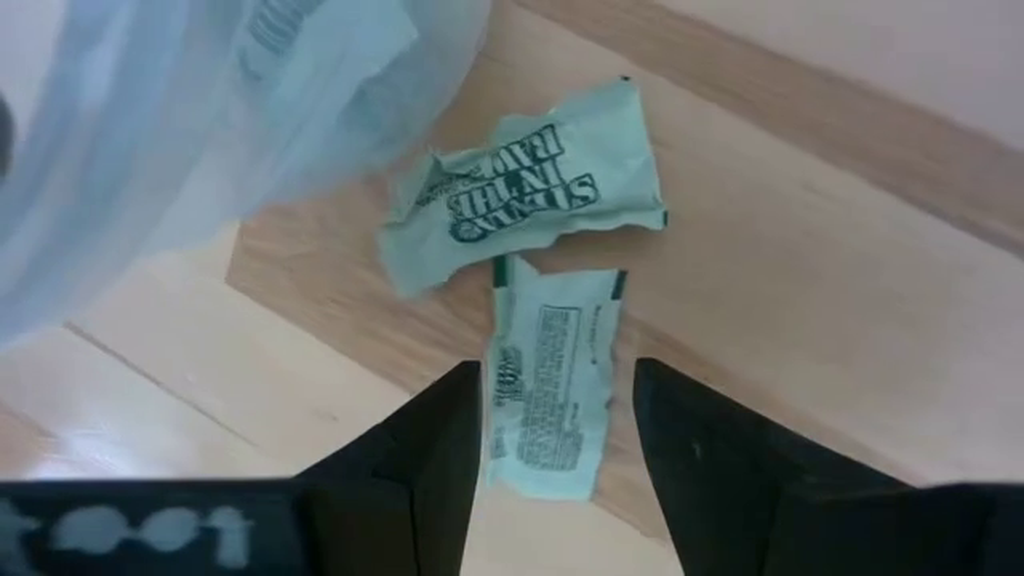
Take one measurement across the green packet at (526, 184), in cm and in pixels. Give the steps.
Actual size: about 6.2 cm
Endpoints: (386, 222), (649, 152)
Size in the image = sqrt((649 - 386)^2 + (222 - 152)^2) = 272 px
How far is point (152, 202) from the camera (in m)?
0.14
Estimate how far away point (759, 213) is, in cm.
10.6
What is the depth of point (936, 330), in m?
0.11
